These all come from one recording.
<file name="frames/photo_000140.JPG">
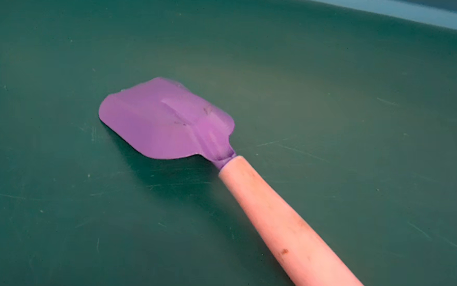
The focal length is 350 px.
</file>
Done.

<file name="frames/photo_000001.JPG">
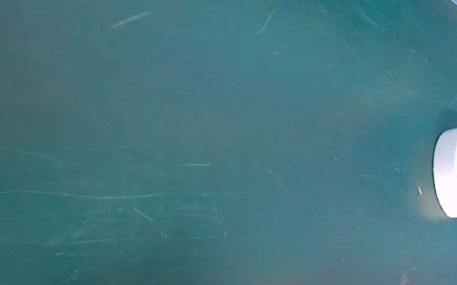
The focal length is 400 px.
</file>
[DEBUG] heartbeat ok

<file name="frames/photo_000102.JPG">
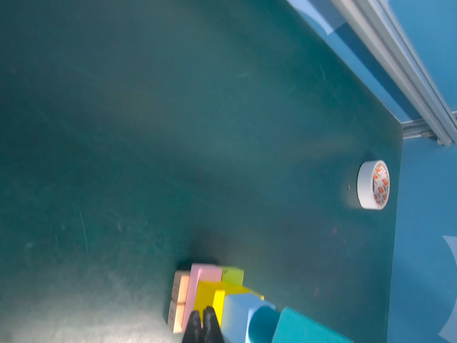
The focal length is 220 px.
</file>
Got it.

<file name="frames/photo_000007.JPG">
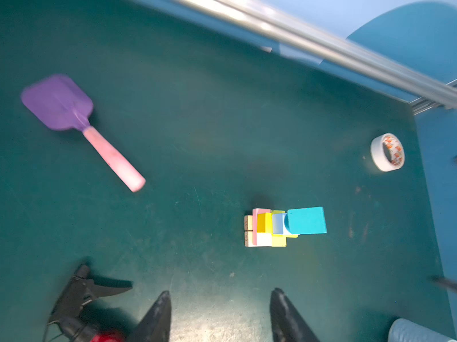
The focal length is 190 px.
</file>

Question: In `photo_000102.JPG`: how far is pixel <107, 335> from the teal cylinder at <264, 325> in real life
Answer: 5.3 inches

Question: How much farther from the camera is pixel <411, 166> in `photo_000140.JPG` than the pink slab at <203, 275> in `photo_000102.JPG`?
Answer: 3.1 inches

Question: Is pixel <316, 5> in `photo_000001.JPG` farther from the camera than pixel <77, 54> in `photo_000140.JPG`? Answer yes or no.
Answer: Yes

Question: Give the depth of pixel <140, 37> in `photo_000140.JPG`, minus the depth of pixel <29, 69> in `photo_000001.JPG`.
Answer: 4.2 inches

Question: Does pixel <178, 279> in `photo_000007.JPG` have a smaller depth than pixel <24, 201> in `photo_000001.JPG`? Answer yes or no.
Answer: No

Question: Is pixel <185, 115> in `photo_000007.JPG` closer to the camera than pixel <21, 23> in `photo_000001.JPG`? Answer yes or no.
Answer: No

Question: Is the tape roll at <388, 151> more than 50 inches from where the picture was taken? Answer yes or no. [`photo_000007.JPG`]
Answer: No

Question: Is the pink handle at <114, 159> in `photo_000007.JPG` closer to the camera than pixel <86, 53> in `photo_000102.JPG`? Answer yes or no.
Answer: No

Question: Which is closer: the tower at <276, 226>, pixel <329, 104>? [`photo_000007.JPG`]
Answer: The tower at <276, 226>

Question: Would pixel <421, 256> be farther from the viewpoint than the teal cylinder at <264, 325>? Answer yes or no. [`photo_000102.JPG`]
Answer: Yes

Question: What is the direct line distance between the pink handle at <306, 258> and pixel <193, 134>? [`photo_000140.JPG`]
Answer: 3.4 inches

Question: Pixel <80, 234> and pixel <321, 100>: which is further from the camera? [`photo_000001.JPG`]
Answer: Pixel <321, 100>

